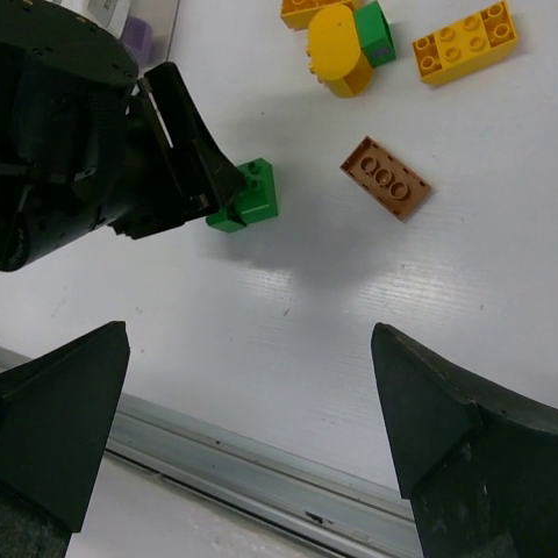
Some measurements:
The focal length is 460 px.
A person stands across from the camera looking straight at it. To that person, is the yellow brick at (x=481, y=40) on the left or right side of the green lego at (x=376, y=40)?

left

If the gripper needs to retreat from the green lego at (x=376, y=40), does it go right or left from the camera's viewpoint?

left

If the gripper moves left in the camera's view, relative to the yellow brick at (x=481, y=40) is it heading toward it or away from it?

away from it

